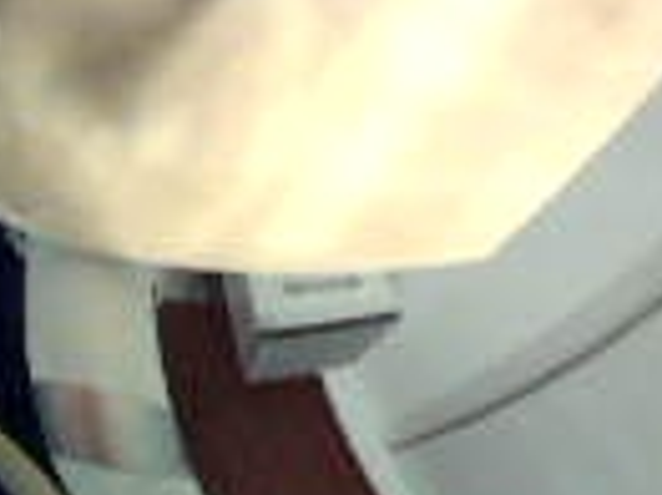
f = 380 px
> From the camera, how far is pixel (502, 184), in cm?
26.8 cm
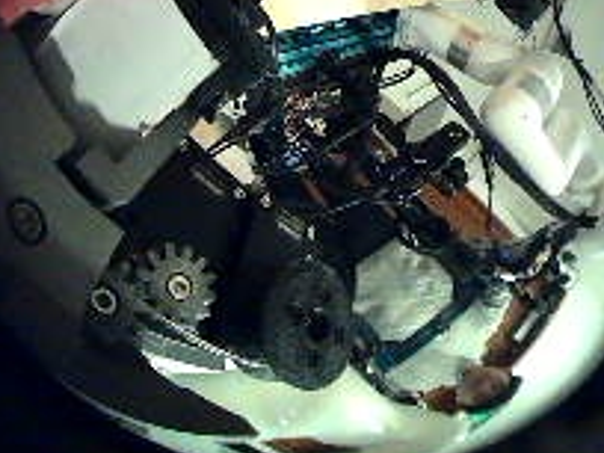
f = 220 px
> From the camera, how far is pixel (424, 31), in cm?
26.1 cm
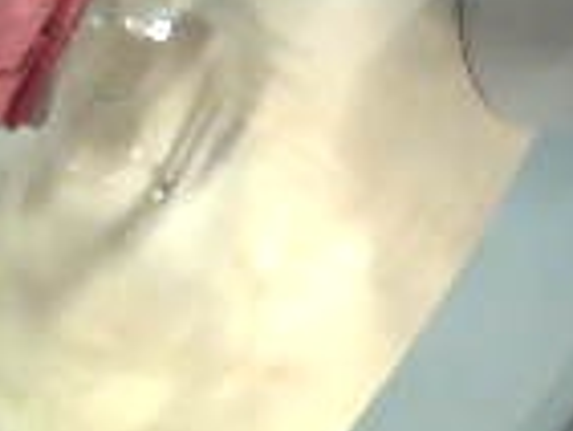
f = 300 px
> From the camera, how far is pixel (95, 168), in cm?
14.8 cm
